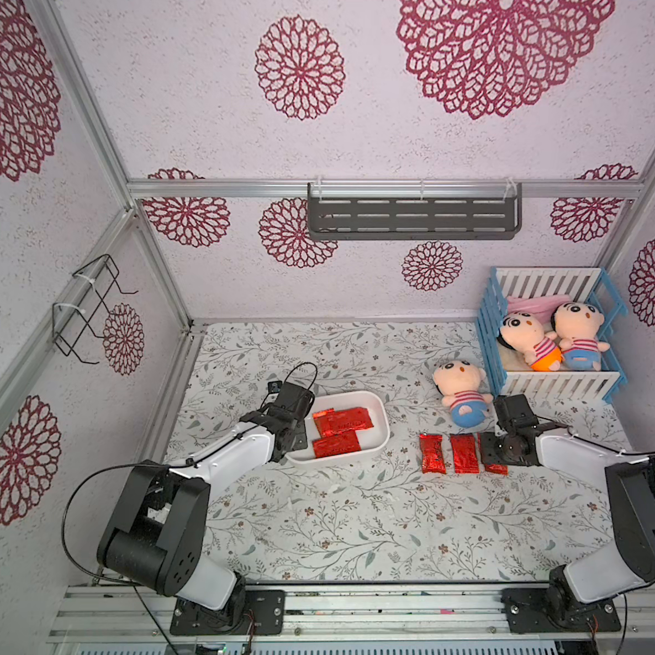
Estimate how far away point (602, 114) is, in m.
0.856
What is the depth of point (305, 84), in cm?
80.8
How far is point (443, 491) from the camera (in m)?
0.907
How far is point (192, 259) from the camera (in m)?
1.118
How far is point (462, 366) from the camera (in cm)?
101.3
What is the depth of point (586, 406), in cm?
105.1
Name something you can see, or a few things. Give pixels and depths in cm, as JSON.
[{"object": "aluminium base rail", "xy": [92, 613], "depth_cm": 76.5}, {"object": "pink blanket", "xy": [542, 308], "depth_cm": 111.7}, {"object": "blue white toy crib", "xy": [586, 283], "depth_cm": 110.4}, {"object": "plush doll orange shorts", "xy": [524, 333], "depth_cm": 103.0}, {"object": "plush doll blue shorts crib", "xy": [577, 325], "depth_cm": 102.0}]
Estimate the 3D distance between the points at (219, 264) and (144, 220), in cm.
20.4
